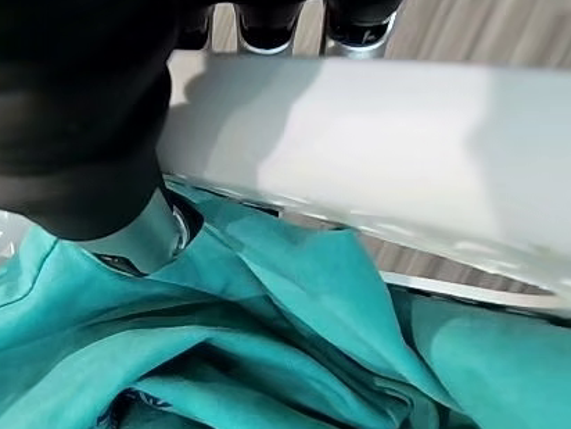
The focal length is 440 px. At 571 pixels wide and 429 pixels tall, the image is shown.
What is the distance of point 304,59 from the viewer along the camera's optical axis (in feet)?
0.311

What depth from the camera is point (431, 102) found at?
0.083m

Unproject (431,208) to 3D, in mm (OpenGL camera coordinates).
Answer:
(27, 1, -88)

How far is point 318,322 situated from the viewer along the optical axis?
114mm

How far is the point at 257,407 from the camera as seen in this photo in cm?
10.7

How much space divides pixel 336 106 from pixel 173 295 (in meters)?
0.066

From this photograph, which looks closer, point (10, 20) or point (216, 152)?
point (10, 20)

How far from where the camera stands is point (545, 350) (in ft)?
0.332

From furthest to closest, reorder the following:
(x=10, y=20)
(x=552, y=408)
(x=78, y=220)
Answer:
(x=552, y=408)
(x=78, y=220)
(x=10, y=20)

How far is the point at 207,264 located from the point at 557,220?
0.245 ft

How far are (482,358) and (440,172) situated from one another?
0.159ft

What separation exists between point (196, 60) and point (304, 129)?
33mm

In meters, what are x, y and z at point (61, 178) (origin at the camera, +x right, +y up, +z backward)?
(-0.032, 0.005, -0.059)

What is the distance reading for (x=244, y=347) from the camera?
115 mm

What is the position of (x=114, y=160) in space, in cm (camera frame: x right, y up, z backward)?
(-2.5, 0.8, -6.2)

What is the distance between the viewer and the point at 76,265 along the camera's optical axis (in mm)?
104

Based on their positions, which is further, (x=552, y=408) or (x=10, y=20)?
(x=552, y=408)

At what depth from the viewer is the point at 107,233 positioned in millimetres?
76

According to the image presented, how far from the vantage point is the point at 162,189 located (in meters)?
0.084

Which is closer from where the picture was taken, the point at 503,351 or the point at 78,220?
the point at 78,220

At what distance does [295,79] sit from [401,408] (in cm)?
8.7

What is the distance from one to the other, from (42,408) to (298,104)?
0.098 metres

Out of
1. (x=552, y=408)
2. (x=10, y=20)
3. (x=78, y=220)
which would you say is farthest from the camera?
(x=552, y=408)
